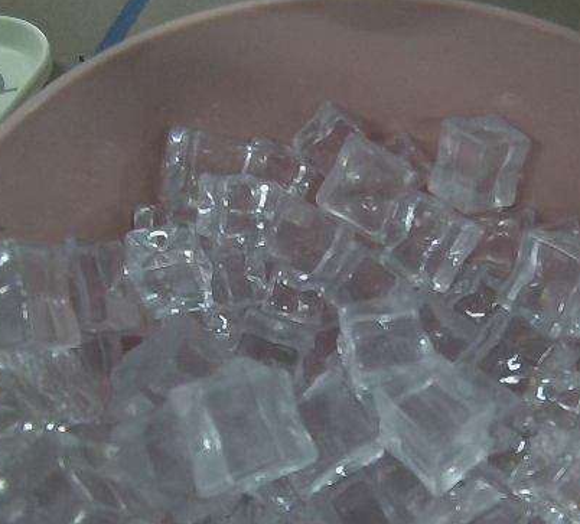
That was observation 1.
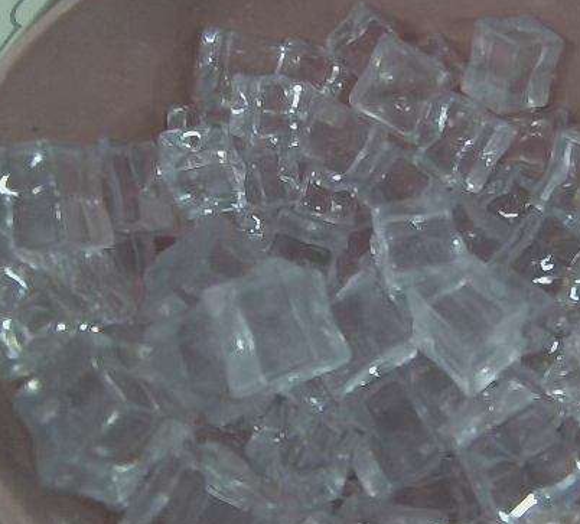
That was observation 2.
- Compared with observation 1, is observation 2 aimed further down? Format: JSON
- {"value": "yes"}
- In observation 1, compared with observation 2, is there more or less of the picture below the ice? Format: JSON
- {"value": "less"}
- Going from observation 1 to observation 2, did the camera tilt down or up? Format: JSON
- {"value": "down"}
